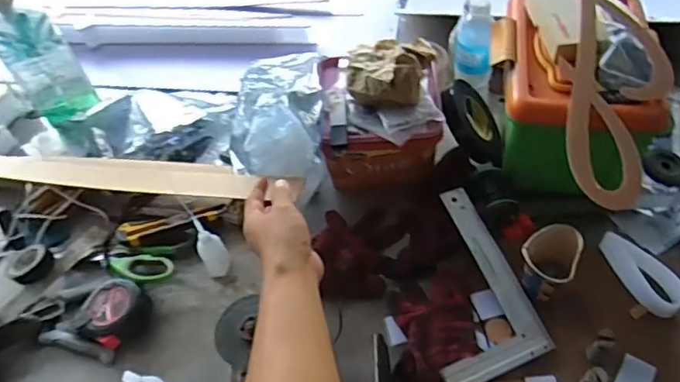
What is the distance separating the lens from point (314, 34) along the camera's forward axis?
3.526ft

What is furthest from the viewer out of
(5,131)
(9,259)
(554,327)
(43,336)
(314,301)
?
(5,131)

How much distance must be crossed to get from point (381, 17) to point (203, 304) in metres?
0.68

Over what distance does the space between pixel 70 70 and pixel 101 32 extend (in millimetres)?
193

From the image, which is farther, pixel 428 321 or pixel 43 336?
pixel 43 336

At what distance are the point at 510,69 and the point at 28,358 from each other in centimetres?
73.3

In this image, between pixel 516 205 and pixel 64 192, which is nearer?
pixel 516 205

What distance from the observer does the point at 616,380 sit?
593mm

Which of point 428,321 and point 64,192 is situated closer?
point 428,321

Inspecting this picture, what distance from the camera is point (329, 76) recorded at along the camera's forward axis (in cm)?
85.0

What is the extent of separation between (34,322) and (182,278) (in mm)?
181

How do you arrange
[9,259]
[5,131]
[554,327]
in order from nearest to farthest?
1. [554,327]
2. [9,259]
3. [5,131]

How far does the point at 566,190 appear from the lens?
715 millimetres

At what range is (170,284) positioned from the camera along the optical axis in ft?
2.59

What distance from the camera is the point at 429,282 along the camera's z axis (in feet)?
2.32

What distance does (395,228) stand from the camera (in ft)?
2.59

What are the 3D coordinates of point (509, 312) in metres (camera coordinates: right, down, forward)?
(0.219, 0.157, 0.657)

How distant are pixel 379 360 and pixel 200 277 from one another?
0.30m

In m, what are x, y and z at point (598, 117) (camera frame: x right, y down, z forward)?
(0.329, -0.094, 0.639)

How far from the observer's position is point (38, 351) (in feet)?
2.42

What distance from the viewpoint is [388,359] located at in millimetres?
643

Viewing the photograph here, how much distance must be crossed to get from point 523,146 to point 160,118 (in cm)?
58.7

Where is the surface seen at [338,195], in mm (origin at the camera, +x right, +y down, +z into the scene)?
(2, 8, 851)
